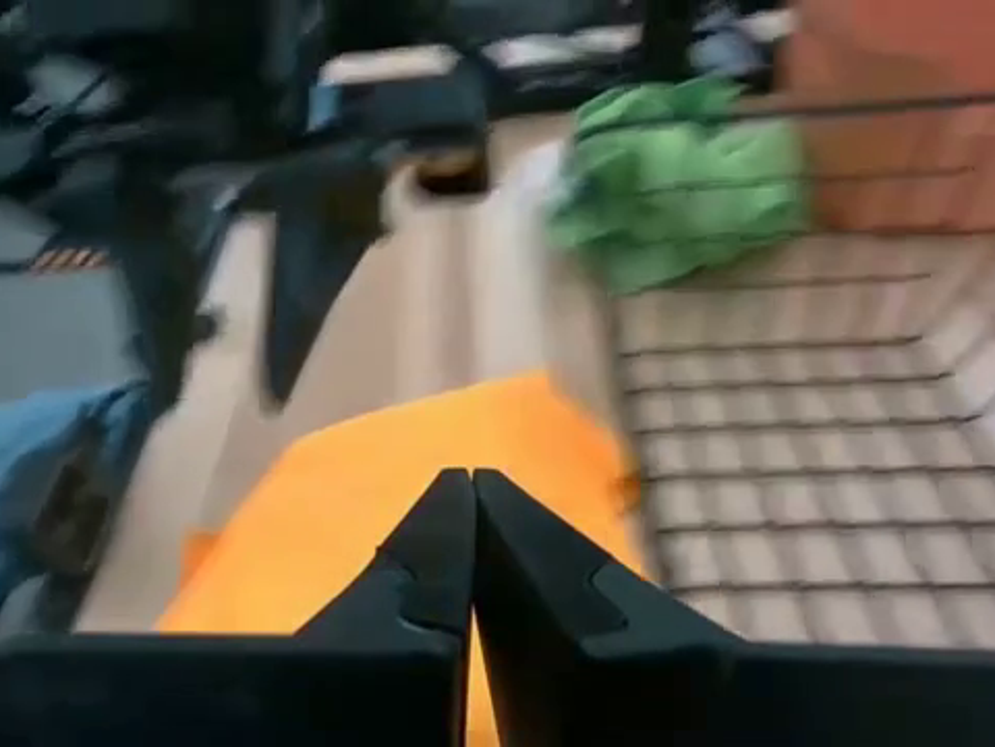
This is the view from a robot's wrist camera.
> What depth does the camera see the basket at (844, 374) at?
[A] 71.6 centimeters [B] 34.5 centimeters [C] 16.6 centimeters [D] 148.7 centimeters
[B]
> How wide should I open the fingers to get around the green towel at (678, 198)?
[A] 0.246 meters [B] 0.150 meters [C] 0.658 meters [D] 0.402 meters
[B]
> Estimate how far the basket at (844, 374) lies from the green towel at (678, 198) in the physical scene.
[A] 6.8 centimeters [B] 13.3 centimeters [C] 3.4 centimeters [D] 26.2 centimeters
[B]
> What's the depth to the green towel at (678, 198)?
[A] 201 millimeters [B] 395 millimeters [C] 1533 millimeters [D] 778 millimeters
[B]
